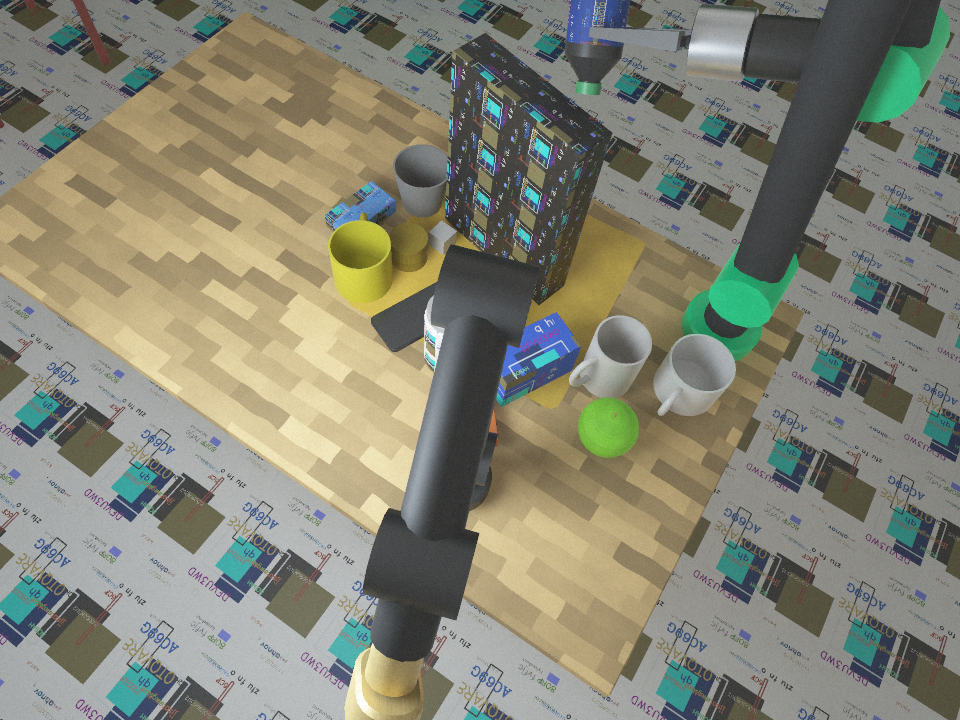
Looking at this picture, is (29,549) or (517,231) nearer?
(517,231)

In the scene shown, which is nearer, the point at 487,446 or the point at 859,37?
the point at 859,37

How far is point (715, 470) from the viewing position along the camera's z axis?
3.266ft

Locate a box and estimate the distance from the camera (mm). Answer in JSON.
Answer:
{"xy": [361, 203], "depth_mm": 1130}

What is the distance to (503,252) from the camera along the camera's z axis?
1.08 meters

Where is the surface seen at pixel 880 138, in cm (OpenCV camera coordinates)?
(133.0, -73.6, 238.7)

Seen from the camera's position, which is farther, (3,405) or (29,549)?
(3,405)

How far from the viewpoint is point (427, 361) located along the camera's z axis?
1018 millimetres

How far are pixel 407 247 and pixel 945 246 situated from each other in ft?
6.23

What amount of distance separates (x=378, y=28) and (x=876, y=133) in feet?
5.62

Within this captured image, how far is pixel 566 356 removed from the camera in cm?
98.5

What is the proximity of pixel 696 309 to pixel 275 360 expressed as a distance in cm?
62.3

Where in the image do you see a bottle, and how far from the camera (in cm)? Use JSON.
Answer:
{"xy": [590, 49], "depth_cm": 81.8}

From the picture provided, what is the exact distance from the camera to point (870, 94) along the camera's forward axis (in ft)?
2.37

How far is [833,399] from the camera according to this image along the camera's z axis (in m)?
1.91

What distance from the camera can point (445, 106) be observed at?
90.95 inches

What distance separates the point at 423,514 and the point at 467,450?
0.180ft

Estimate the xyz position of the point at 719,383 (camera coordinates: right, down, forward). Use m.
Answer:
(0.344, 0.034, 1.031)

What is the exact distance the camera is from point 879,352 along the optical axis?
1.99m
